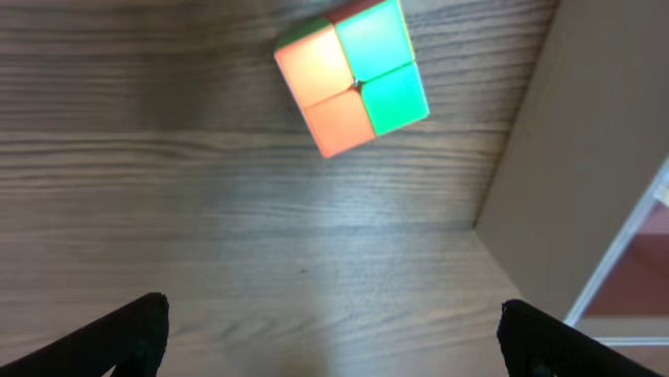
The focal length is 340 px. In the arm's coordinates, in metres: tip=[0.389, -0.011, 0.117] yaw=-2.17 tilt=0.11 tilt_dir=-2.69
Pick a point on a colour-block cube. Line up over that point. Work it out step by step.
Colour-block cube: at (345, 58)
Spot straight below the gripper: (314, 143)
Offset right in the picture ≈ 0.011 m
Offset up in the picture ≈ 0.056 m
Picture right, in the arm's axes = (cos(yaw), sin(yaw)) = (cos(-2.17), sin(-2.17)) = (-0.564, -0.826)
Picture up, in the arm's axes = (-sin(yaw), cos(yaw)) = (0.826, -0.564)
Move = offset right × picture right + offset up × picture up = 0.011 × (-0.564, -0.826) + 0.056 × (0.826, -0.564) = (0.040, -0.041) m
Target = tip + move = (0.389, -0.011) + (0.040, -0.041) = (0.429, -0.052) m
Length of the move = √(0.040² + (-0.041)²) = 0.057 m
Lined up already (within 0.02 m)? 0.057 ≥ 0.02, so no
